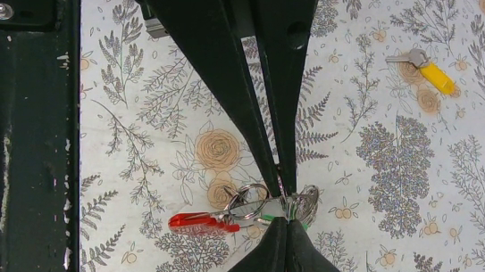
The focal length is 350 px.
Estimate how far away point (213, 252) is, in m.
0.296
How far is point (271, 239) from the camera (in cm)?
11.7
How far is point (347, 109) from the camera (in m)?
0.357
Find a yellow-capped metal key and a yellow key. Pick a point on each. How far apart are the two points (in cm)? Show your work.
Yellow-capped metal key: pixel (417, 57), depth ≈ 39.0 cm
Yellow key: pixel (431, 72), depth ≈ 38.9 cm
Gap in the image plane ≈ 2.3 cm
Depth gap = 39.0 − 38.9 = 0.1 cm
Distance = √(gap in the image plane² + depth gap²) = √(2.3² + 0.1²) = 2.3 cm
